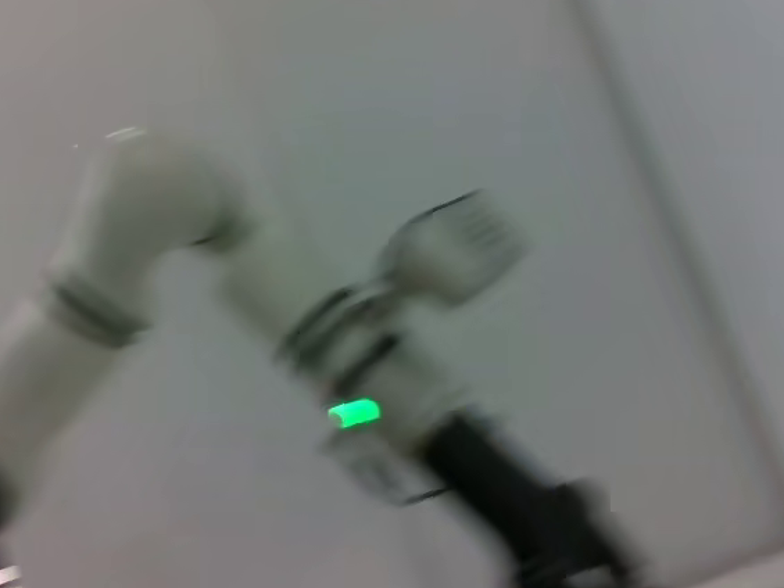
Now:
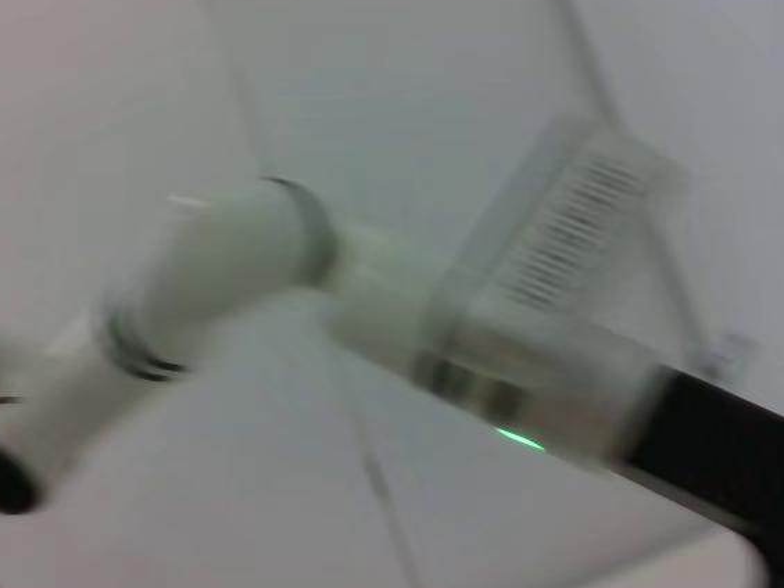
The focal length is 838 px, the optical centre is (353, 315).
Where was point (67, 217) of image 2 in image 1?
[77, 198]
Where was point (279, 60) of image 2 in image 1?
[304, 44]
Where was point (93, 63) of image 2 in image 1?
[111, 40]
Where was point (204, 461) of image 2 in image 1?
[207, 458]
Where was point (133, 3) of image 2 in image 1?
out of view
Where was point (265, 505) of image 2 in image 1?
[268, 507]
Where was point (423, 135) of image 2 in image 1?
[451, 128]
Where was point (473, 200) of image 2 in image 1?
[501, 198]
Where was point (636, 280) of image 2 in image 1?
[670, 290]
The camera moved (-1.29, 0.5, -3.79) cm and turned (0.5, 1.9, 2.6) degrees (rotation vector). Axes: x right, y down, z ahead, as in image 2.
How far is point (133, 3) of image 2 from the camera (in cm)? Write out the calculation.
In image 1: out of view, so can't triangulate
Depth by eye: about 87.7 cm
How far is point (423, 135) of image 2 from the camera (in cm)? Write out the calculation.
In image 1: (451, 128)
Lens distortion: small
Without the rotation = (451, 128) rotated by (-0.5, -1.9, -2.6) degrees = (414, 133)
Disparity in x = 414 - 423 = -9 px, too small to triangulate
Depth by eye: about 90.8 cm
